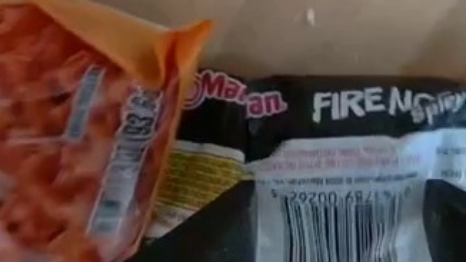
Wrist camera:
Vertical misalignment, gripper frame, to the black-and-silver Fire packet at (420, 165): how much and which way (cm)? up 0.9
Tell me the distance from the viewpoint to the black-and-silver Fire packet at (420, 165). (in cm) 10.4
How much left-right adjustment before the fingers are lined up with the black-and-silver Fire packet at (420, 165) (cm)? right 1.6
